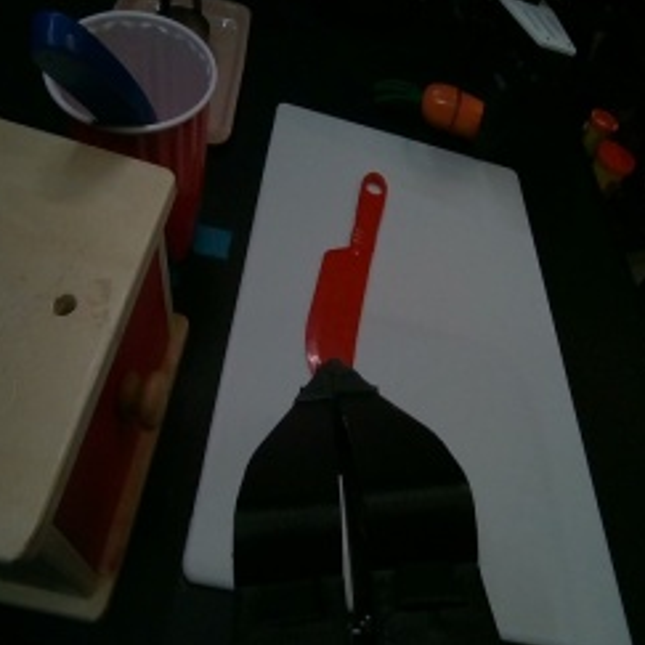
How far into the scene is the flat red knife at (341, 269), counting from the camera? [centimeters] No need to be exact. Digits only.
35
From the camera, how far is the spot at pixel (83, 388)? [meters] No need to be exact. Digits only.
0.15
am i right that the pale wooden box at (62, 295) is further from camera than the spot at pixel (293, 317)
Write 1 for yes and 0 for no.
0
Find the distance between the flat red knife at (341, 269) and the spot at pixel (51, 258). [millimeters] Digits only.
214
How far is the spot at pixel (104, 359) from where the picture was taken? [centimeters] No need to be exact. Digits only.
16
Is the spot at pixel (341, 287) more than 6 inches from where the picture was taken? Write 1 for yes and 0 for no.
1
